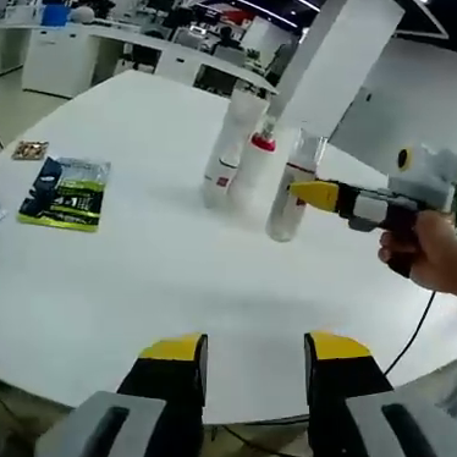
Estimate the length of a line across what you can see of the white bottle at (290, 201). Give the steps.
Physical span ≈ 11.8 cm
Edge pixels: (277, 241), (312, 135)
Apparent span = sqrt((312 - 277)^2 + (241 - 135)^2) = 112 px
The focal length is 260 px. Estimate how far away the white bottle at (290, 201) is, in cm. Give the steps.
Distance = focal length * physical span / apparent span = 260 * 11.8 / 112 = 27.4 cm
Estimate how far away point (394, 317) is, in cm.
40.2
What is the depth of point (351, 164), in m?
1.18
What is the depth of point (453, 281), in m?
0.22
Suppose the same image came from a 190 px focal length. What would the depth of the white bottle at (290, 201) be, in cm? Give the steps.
Distance = focal length * physical span / apparent span = 190 * 11.8 / 112 = 20.0 cm
